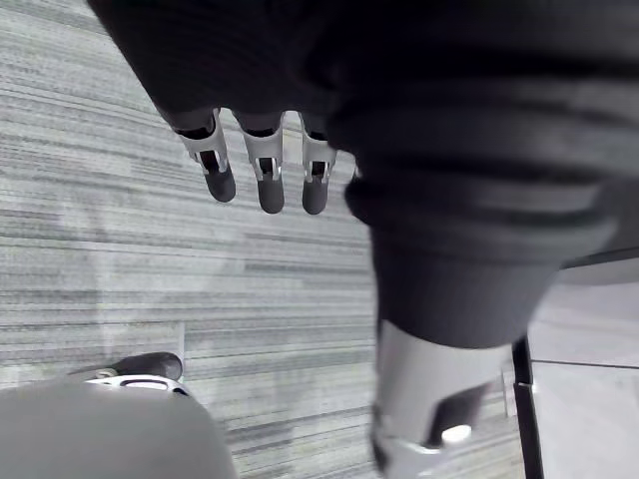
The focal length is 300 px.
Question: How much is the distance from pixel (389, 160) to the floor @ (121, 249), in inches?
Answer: Around 25.2 inches, point to point.

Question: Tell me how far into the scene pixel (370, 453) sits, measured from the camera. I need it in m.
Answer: Close to 0.720 metres.

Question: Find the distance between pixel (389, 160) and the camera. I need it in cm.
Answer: 5.1 centimetres, roughly.

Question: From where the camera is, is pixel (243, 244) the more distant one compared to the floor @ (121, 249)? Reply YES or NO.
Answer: YES

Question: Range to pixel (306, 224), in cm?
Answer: Looks like 73.7 centimetres.

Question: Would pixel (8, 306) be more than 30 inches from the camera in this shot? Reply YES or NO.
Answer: NO

